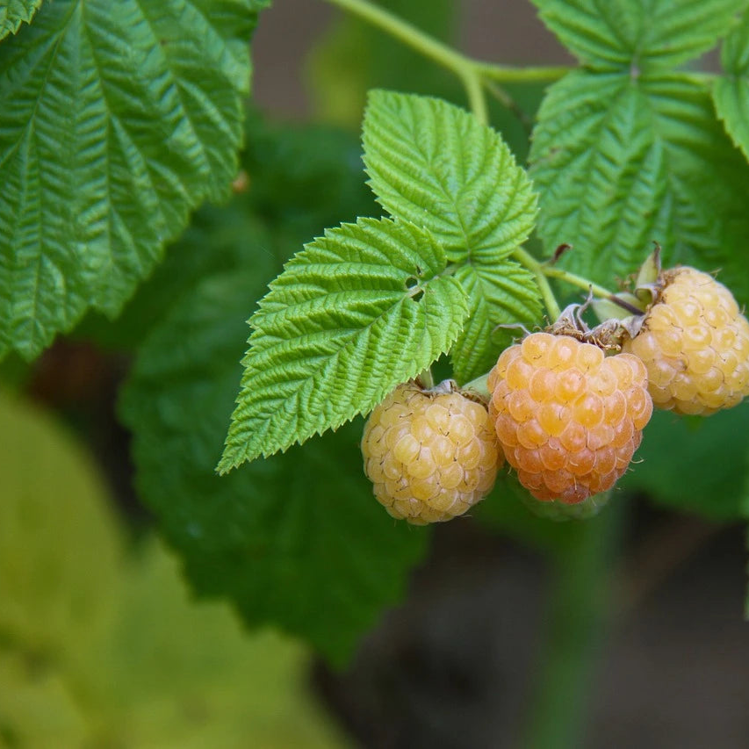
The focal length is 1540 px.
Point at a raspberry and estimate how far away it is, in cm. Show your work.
Position in the image: (567, 414)
Opposite edges: (531, 335), (603, 491)
Size in the image = √((603 − 531)² + (491 − 335)²) = 172 px
Actual size ≈ 1.8 cm
Depth = focal length × actual size / size in the image = 1540 × 1.8 / 172 = 16.1 cm
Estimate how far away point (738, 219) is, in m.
0.189
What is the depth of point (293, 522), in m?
0.211
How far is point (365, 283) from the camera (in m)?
0.167
